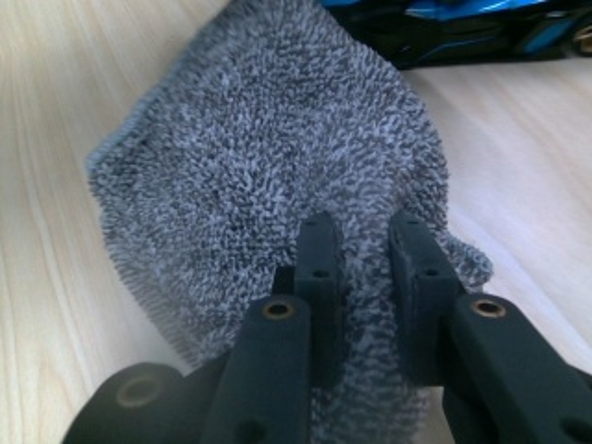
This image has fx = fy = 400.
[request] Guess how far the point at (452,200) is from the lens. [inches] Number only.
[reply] 5.3
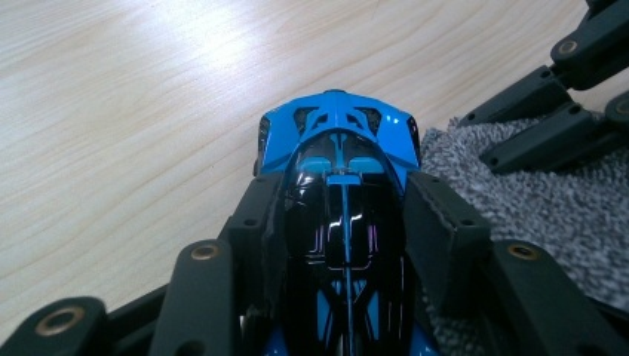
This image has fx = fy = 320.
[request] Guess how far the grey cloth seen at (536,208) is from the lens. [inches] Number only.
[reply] 3.9
